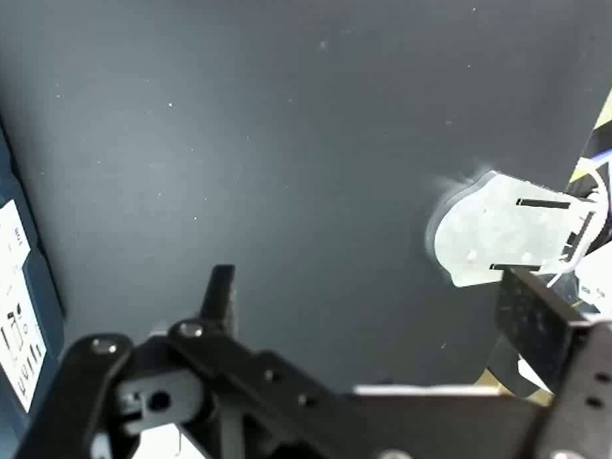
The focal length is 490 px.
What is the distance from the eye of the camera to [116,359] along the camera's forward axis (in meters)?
0.101

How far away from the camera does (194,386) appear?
0.353ft

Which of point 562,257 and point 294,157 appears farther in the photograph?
point 562,257

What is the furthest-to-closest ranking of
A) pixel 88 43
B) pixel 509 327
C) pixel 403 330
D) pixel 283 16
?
pixel 403 330 > pixel 283 16 > pixel 88 43 > pixel 509 327

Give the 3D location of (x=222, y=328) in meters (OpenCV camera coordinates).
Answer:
(-0.021, 0.025, 0.121)

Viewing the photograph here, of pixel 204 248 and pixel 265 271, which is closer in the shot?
pixel 204 248

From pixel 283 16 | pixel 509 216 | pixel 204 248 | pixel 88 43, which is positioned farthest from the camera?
pixel 509 216

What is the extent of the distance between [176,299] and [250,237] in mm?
142

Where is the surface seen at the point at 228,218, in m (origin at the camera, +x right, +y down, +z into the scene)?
(-0.105, -0.014, 0.654)

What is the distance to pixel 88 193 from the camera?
1.923 feet

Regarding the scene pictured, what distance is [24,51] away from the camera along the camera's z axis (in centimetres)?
49.8

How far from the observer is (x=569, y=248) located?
884mm

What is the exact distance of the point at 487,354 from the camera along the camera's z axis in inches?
36.61

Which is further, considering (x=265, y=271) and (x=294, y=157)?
(x=265, y=271)

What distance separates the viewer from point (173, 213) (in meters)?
0.628

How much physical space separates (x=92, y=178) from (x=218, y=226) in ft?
0.559

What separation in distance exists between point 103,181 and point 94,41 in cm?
16.3

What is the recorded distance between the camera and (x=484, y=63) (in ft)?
2.131

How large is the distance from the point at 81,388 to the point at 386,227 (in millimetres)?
661

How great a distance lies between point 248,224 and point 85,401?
580 mm

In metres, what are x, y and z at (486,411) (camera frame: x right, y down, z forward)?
(0.034, 0.034, 0.093)

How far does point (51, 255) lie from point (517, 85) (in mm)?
660

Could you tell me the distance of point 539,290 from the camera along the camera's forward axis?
14.1cm
